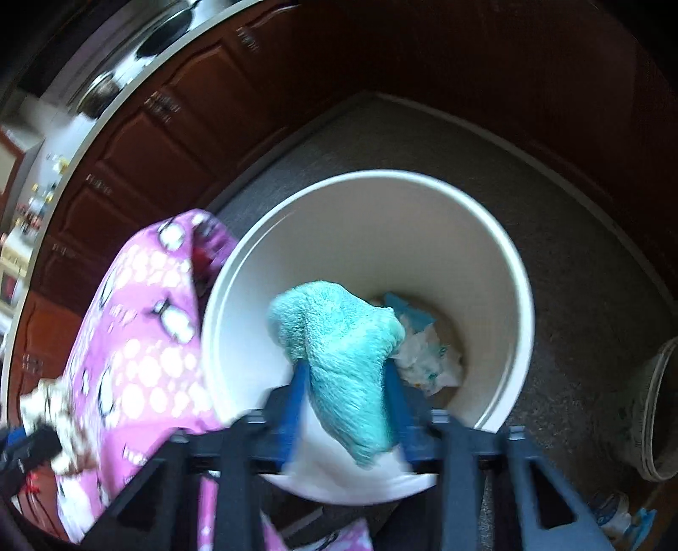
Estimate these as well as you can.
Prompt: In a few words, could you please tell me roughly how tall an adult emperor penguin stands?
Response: A little over one metre

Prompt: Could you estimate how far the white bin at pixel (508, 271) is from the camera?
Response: 6.0 inches

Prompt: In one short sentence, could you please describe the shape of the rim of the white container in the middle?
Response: The rim is round.

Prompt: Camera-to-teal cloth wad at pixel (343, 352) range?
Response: 4.5 inches

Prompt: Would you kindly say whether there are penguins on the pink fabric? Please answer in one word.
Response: Yes

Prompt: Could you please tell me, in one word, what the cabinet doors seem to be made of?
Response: Wood

